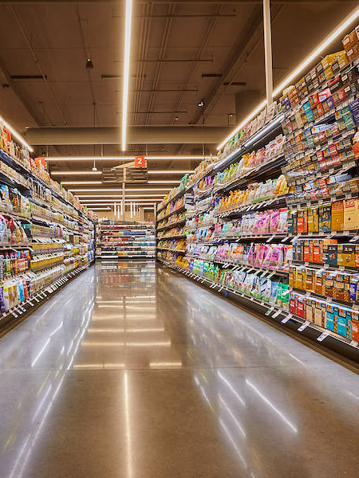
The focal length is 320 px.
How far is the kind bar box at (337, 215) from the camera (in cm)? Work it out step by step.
Endpoints: (337, 200), (336, 231)
Actual span ~ 28.1 cm
Apparent span = sqrt((337 - 336)**2 + (231 - 200)**2) = 31 px
Distance = focal length * actual span / apparent span = 320 * 28.1 / 31 = 290.1 cm
